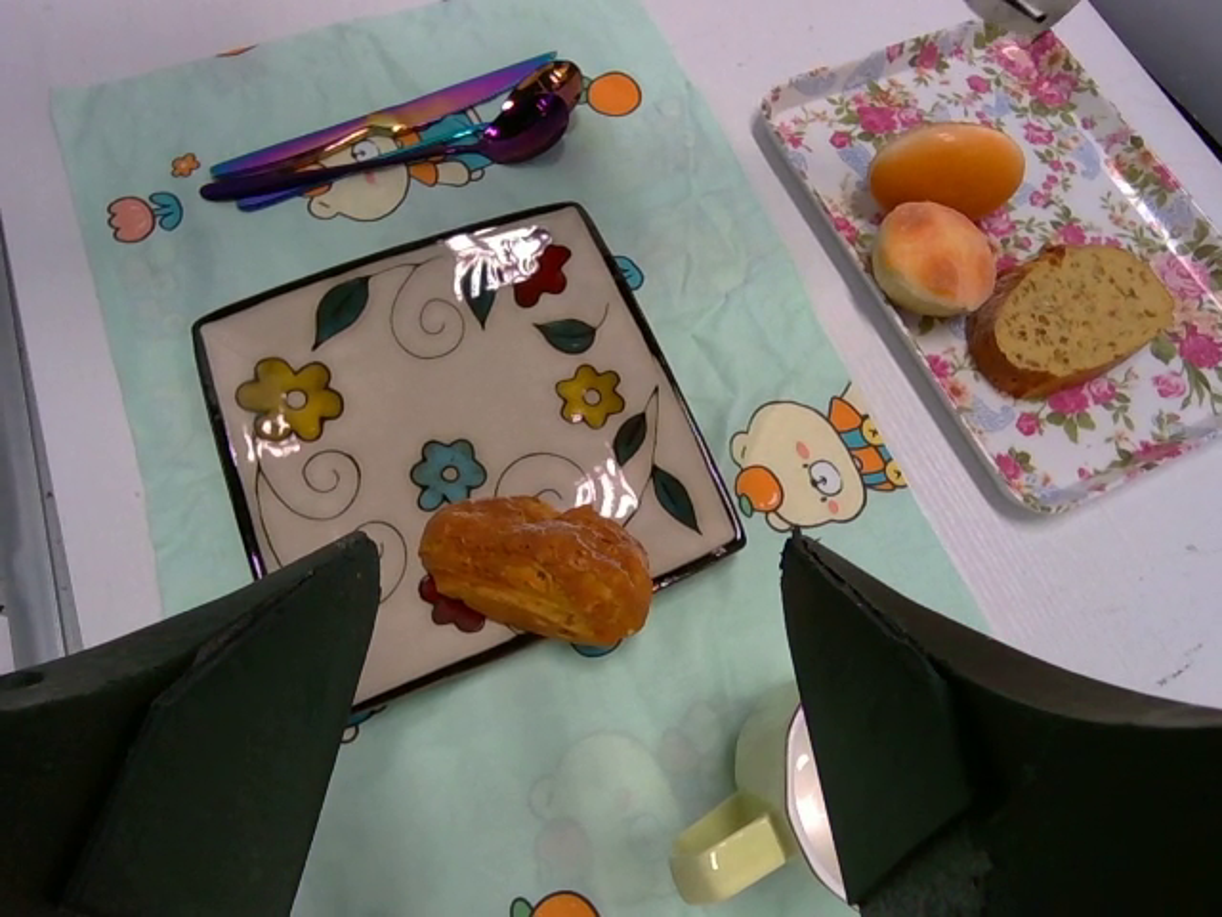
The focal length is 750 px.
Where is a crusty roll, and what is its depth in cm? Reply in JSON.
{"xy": [936, 266], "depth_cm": 37.7}
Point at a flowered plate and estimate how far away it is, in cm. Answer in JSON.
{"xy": [478, 362], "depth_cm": 38.0}
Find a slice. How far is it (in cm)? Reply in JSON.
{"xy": [1072, 314], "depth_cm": 39.3}
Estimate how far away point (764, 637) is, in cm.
35.0
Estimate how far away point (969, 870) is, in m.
0.076
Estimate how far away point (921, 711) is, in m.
0.086
